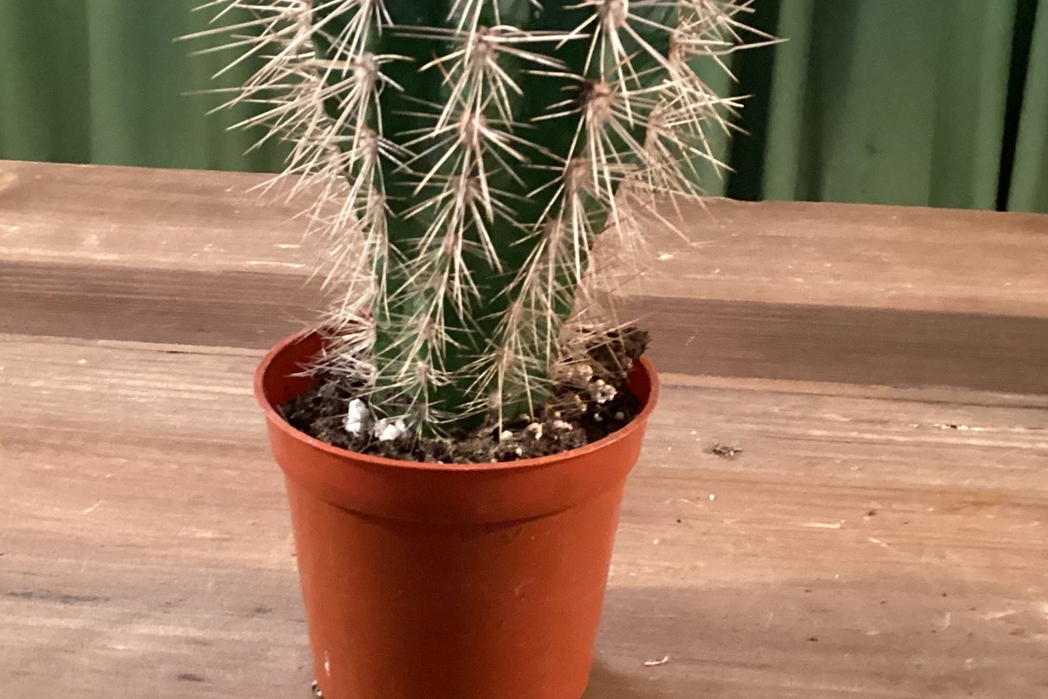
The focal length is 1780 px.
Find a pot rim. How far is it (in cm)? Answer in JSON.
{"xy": [439, 468], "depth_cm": 35.7}
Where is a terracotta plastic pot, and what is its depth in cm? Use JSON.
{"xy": [450, 574], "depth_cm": 37.4}
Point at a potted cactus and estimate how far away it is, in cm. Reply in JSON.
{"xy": [482, 111], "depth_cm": 33.9}
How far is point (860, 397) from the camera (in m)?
0.533
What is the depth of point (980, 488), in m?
0.484
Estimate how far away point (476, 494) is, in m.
0.362
